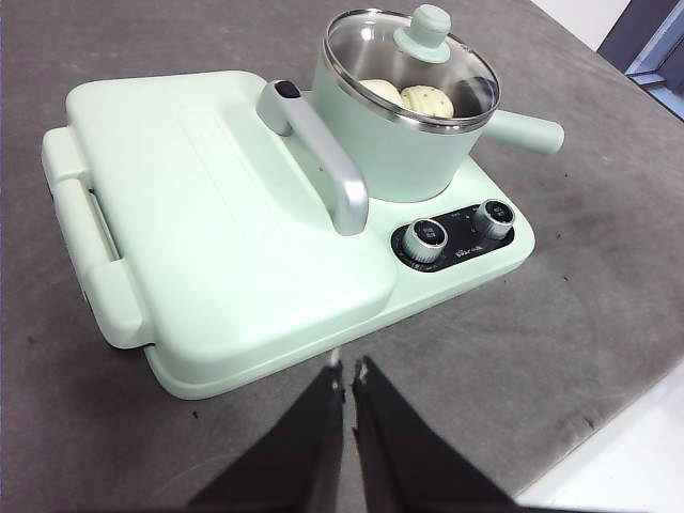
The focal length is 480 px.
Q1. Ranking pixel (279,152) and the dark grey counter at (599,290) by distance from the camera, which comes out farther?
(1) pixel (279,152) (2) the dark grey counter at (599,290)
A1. (2) the dark grey counter at (599,290)

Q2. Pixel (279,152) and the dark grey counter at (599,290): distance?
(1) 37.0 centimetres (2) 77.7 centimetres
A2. (1) 37.0 centimetres

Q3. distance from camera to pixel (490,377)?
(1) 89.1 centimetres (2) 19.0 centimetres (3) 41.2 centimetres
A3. (3) 41.2 centimetres

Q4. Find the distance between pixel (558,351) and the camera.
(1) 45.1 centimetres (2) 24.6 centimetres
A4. (1) 45.1 centimetres

